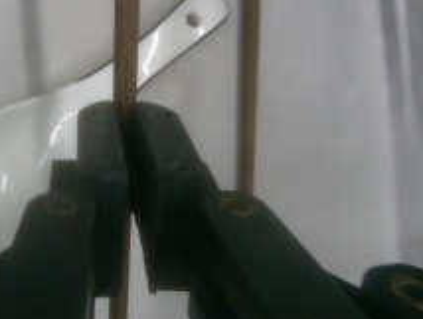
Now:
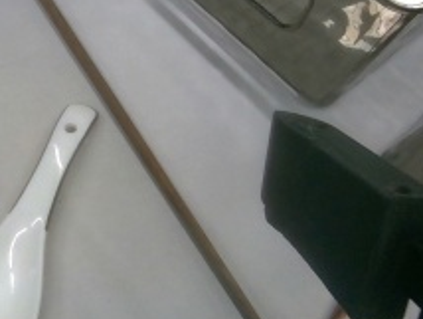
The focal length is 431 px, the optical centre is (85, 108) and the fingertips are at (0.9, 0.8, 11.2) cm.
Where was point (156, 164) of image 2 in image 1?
[252, 109]
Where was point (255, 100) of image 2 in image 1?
[394, 100]
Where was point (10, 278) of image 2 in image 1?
[43, 156]
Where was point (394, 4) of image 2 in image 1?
out of view
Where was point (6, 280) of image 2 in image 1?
[38, 157]
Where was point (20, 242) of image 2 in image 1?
[69, 124]
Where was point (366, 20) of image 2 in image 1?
out of view
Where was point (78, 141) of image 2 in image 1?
[192, 42]
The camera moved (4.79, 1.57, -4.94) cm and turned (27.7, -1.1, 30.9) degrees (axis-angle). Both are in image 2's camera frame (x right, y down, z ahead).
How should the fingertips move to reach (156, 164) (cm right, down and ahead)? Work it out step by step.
In image 1: (252, 109)
Lens distortion: small
With the camera's turn undone = (252, 109) rotated by (-27.7, 1.1, -30.9) degrees = (306, 222)
Disparity in x = 306 - 156 = 150 px
Pixels from centre = 306 - 85 = 221 px
Depth = (focal length × move right - pixels from centre × move ahead) / disparity = (431 × 4.79 - 221 × (-4.94)) / 150 = (2064.49 - (-1091.74)) / 150 = 3156.23 / 150 = 21.0 cm
Right of the camera = (x - centre x) × depth / focal length = (156 - 85) × 21.0 / 431 = 3.5 cm
Down from the camera = (y - centre y) × depth / focal length = (164 - 108) × 21.0 / 431 = 2.7 cm
From the fingertips = (right, down, depth) - fingertips = (3.5, 2.7, 21.0) - (0.9, 0.8, 11.2) = (2.6, 1.9, 9.8) cm
Between the fingers? no
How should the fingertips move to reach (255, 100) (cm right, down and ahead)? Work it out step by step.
In image 1: (394, 100)
Lens distortion: small
With the camera's turn undone = (394, 100) rotated by (-27.7, 1.1, -30.9) degrees = (417, 137)
Disparity in x = 417 - 255 = 162 px
Pixels from centre = 417 - 85 = 332 px
Depth = (focal length × move right - pixels from centre × move ahead) / disparity = (431 × 4.79 - 332 × (-4.94)) / 162 = (2064.49 - (-1640.08)) / 162 = 3704.57 / 162 = 22.9 cm
Right of the camera = (x - centre x) × depth / focal length = (255 - 85) × 22.9 / 431 = 9.0 cm
Down from the camera = (y - centre y) × depth / focal length = (100 - 108) × 22.9 / 431 = -0.4 cm
From the fingertips = (right, down, depth) - fingertips = (9.0, -0.4, 22.9) - (0.9, 0.8, 11.2) = (8.1, -1.2, 11.7) cm
Between the fingers? no
